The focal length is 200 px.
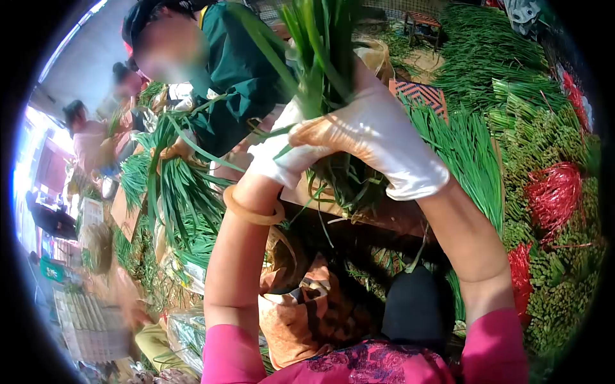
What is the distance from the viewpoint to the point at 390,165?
0.462 ft

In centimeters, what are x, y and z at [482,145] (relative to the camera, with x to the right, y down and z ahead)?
(53.0, -14.9, 44.0)

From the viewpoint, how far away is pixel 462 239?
0.159m

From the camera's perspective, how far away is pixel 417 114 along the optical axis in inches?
20.65

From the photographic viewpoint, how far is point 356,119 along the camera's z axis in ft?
0.440

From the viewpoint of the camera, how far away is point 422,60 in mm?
1176

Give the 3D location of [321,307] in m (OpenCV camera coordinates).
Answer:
(0.015, 0.271, 0.408)

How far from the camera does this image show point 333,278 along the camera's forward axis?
639 mm

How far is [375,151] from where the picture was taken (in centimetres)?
13.9

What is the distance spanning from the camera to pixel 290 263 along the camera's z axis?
24.27 inches

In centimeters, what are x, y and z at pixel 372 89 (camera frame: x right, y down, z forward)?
(4.3, -7.8, 12.9)

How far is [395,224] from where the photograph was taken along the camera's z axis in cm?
45.7
